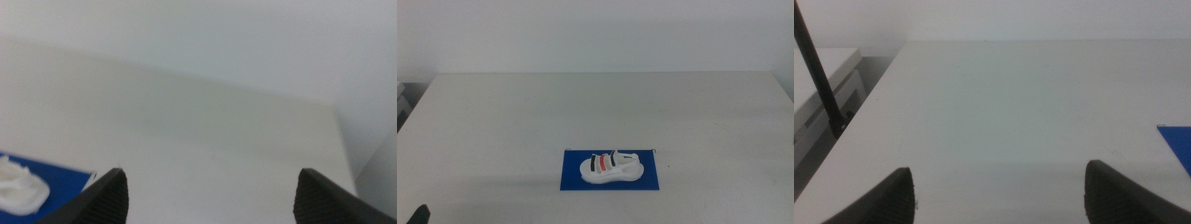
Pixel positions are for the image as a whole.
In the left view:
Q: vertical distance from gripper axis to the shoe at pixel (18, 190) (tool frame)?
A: 14.0 cm down
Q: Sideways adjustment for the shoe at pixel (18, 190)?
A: 22.9 cm to the left
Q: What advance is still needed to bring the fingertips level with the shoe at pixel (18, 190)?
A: About 19.0 cm
